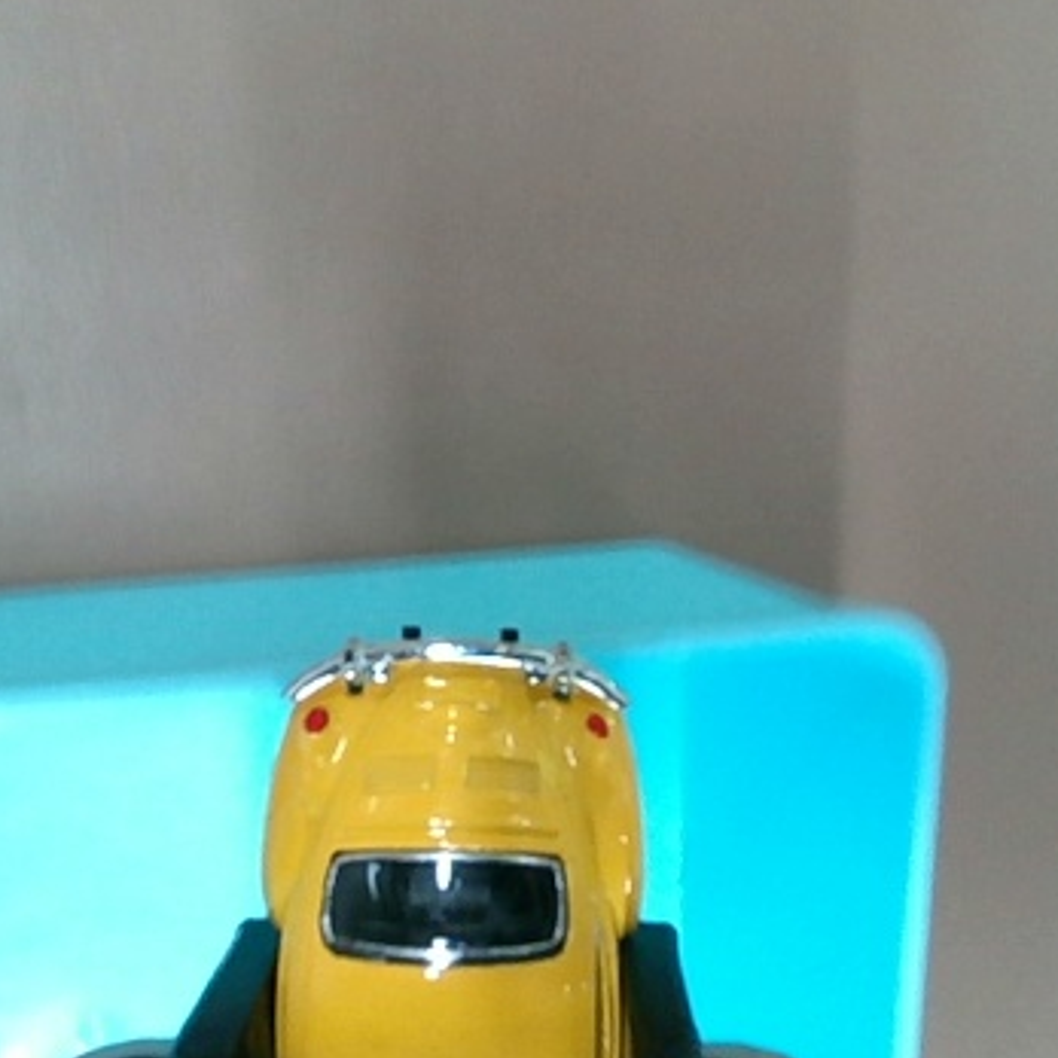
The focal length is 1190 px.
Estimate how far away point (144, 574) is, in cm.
25.4
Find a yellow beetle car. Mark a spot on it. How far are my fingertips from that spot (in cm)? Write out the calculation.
Where the fingertips would meet: at (453, 987), depth ≈ 16.4 cm
Yellow beetle car: at (452, 803), depth ≈ 13.0 cm
Forward = object depth - fingertip depth = 13.0 - 16.4 = -3.4 cm
Right of the fingertips ≈ 0.2 cm
Down from the fingertips ≈ -3.3 cm
Distance = sqrt(forward^2 + right^2 + down^2) = sqrt((-3.4)^2 + 0.2^2 + (-3.3)^2) = 4.7 cm
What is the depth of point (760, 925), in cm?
24.8
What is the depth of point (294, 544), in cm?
26.0
